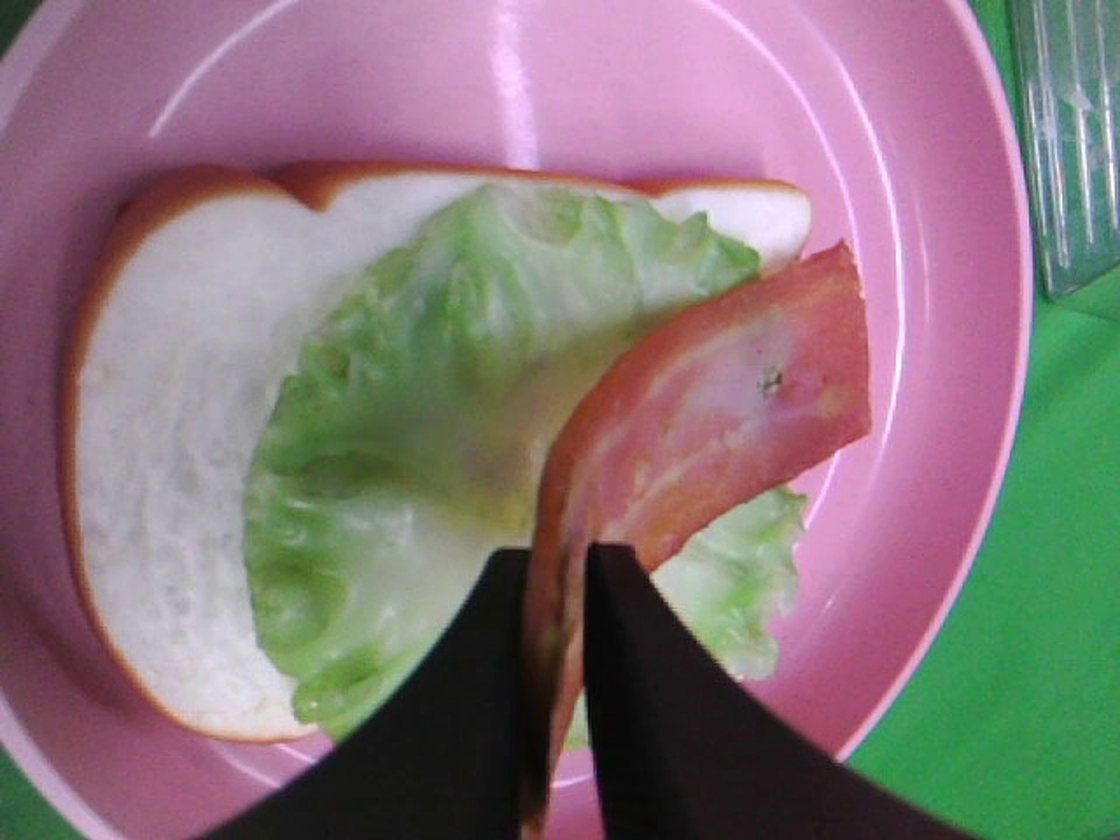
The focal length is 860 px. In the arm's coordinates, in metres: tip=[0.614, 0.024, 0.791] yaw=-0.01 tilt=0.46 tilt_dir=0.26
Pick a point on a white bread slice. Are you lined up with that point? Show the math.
White bread slice: at (223, 263)
Going straight down, the gripper lands at: (482, 533)
Error right in the picture ≈ -0.036 m
Error up in the picture ≈ 0.045 m
Picture right, in the arm's axes = (cos(yaw), sin(yaw)) = (cos(-0.01), sin(-0.01)) = (1.000, -0.010)
Picture up, in the arm's axes = (-sin(yaw), cos(yaw)) = (0.010, 1.000)
Move = error right × picture right + error up × picture up = -0.036 × (1.000, -0.010) + 0.045 × (0.010, 1.000) = (-0.036, 0.045) m
New position = tip + move = (0.614, 0.024) + (-0.036, 0.045) = (0.578, 0.069) m
Length of the move = √((-0.036)² + 0.045²) = 0.058 m
Lined up (within 0.02 m)? 0.058 ≥ 0.02, so no
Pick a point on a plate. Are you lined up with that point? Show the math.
Plate: at (865, 104)
Going straight down, the gripper lands at: (482, 533)
Error right in the picture ≈ 0.094 m
Error up in the picture ≈ 0.074 m
Picture right, in the arm's axes = (cos(yaw), sin(yaw)) = (cos(-0.01), sin(-0.01)) = (1.000, -0.010)
Picture up, in the arm's axes = (-sin(yaw), cos(yaw)) = (0.010, 1.000)
Move = error right × picture right + error up × picture up = 0.094 × (1.000, -0.010) + 0.074 × (0.010, 1.000) = (0.095, 0.073) m
New position = tip + move = (0.614, 0.024) + (0.095, 0.073) = (0.709, 0.097) m
Length of the move = √(0.095² + 0.073²) = 0.120 m
Lined up (within 0.02 m)? 0.120 ≥ 0.02, so no
